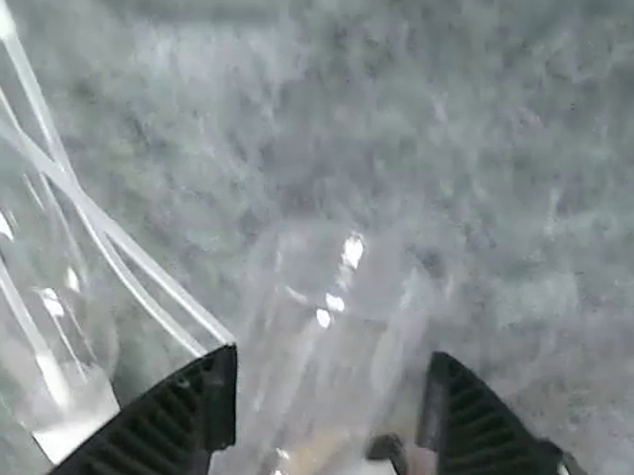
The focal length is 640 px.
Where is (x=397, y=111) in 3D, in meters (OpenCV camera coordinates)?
(0.019, -0.030, 0.157)

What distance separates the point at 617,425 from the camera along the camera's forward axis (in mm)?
201

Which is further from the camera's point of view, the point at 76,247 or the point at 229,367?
the point at 76,247

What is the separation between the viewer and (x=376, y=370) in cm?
18.6

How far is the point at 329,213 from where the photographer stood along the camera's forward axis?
166mm

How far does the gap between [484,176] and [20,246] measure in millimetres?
121

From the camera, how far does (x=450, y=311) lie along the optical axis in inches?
7.06

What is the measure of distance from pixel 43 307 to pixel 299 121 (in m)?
0.086

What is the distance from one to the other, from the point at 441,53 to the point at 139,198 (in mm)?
81

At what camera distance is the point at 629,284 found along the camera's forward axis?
17.9cm

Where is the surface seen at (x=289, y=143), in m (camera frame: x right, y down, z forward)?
(-0.007, -0.023, 0.158)

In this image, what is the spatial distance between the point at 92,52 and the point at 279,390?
0.342ft

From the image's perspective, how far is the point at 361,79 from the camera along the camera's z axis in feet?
0.503

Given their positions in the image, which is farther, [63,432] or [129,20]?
[63,432]

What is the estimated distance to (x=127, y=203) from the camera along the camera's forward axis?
162 mm

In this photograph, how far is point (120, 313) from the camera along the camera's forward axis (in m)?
0.174

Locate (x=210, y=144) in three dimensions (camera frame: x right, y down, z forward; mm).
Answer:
(-26, -22, 157)

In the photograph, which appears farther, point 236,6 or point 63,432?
point 63,432

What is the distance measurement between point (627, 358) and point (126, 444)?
15.0 centimetres

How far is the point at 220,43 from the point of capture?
0.148m

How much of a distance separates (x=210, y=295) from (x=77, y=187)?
0.044m
